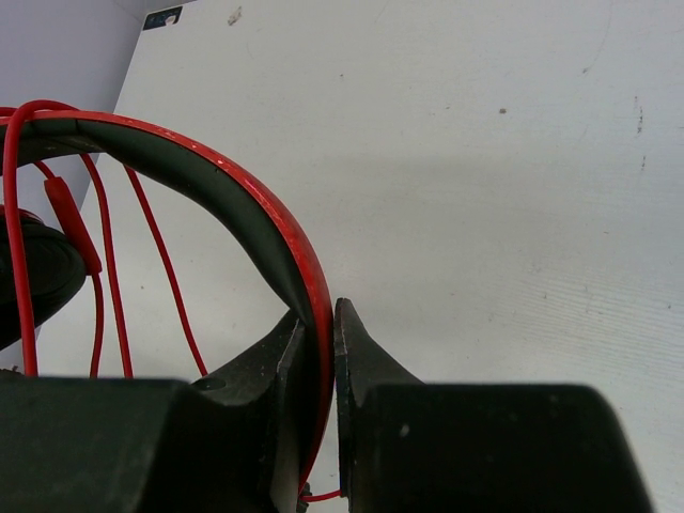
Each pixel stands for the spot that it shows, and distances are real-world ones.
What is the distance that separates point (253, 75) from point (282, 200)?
21.5 cm

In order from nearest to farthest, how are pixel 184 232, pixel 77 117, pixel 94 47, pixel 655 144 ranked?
pixel 77 117 → pixel 655 144 → pixel 184 232 → pixel 94 47

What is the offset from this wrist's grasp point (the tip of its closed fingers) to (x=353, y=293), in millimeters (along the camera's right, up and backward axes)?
(18, -15, -286)

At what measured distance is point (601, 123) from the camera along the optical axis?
351 millimetres

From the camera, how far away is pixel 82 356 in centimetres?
65.5

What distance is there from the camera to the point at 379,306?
0.416 meters

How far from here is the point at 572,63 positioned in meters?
0.374

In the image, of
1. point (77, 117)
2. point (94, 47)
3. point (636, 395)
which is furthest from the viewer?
point (94, 47)

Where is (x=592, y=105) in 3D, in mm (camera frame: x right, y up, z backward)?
(216, 136, -357)

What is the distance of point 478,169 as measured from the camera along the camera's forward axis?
39.7 centimetres

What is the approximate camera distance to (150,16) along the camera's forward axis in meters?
0.789

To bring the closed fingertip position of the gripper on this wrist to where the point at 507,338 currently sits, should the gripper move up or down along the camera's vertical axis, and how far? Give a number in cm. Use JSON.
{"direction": "down", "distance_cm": 4.7}

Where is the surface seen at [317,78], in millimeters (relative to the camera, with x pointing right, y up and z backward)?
(-31, 234, -529)

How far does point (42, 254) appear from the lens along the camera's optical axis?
0.155 m

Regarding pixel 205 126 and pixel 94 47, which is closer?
pixel 205 126

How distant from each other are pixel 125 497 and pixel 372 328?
39.3cm

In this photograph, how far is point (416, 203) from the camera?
1.384 feet

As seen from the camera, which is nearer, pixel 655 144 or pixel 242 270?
pixel 655 144

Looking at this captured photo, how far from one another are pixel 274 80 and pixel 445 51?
9.49 inches

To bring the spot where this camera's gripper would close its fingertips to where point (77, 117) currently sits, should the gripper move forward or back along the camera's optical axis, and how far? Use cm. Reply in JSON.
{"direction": "back", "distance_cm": 2.6}

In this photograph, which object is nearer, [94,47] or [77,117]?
[77,117]

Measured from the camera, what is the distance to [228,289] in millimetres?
527

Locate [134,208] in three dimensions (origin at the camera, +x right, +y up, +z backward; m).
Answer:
(-0.336, 0.087, -0.672)

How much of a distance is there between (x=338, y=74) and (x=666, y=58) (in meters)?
0.328

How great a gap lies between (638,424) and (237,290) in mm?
509

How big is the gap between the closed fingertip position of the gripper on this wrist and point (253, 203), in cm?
4.9

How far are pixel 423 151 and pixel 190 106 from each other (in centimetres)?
41.6
